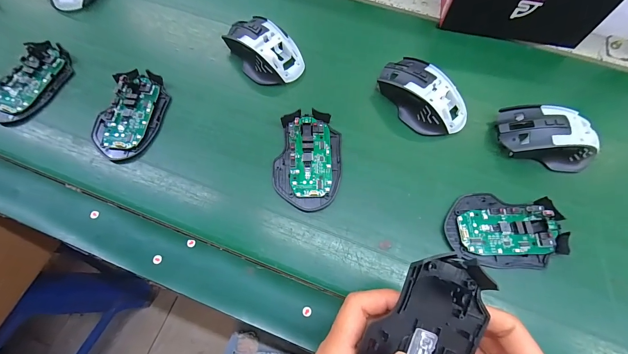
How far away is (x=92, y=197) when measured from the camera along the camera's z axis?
31.0 cm

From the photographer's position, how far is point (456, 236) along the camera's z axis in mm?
292

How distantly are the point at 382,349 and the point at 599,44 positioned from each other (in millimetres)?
507

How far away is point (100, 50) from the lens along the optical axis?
1.245ft

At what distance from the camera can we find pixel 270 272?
0.926ft

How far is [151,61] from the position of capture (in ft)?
1.231

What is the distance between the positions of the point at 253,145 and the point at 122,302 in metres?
0.761

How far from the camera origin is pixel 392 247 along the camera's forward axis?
0.959 feet

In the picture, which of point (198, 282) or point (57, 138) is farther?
point (57, 138)

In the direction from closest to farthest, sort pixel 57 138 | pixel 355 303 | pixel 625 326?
1. pixel 355 303
2. pixel 625 326
3. pixel 57 138

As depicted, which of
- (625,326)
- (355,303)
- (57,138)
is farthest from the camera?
(57,138)

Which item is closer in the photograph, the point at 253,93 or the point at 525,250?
the point at 525,250

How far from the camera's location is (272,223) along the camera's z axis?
30.0cm

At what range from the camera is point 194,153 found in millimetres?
329

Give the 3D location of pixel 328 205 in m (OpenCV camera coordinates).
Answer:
(0.015, 0.031, 0.308)

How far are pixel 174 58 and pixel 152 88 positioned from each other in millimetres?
56

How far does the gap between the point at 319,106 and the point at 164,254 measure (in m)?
0.236

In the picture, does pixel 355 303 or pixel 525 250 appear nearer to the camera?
pixel 355 303

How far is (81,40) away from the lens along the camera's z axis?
392mm

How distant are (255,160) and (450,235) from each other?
8.70 inches

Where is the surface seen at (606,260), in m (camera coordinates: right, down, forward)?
(0.289, 0.083, 0.285)

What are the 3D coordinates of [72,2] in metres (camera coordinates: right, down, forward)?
(-0.348, -0.251, 0.415)

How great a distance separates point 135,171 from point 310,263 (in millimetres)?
216
